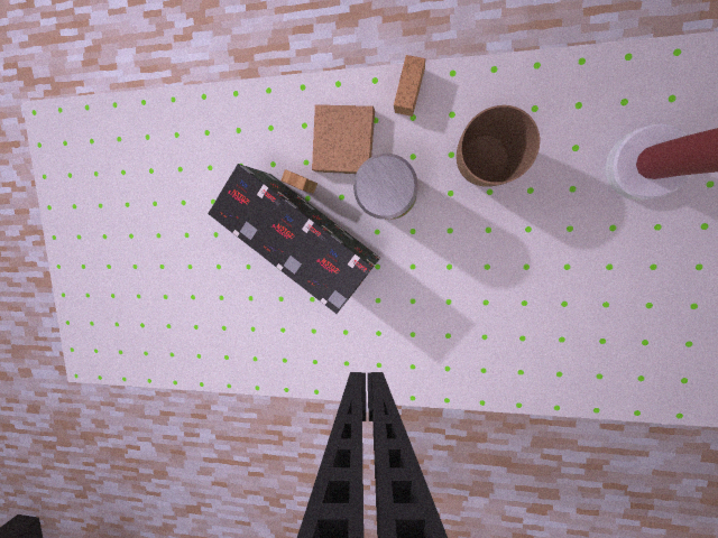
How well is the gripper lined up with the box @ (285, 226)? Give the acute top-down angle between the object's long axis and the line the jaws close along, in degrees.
36

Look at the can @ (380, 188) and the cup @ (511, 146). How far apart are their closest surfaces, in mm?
54

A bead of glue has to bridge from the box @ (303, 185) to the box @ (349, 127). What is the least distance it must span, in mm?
14

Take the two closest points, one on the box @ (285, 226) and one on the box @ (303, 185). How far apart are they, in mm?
8

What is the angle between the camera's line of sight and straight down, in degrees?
13

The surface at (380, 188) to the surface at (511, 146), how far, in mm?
196

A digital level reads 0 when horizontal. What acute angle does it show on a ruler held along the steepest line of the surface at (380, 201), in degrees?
0

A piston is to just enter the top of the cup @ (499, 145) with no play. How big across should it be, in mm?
80

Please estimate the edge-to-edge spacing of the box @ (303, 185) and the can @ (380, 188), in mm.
75

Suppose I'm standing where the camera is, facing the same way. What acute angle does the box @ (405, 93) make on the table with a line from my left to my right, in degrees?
76

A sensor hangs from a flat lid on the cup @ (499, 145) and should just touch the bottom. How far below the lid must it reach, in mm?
87

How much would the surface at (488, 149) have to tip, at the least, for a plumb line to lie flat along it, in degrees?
90

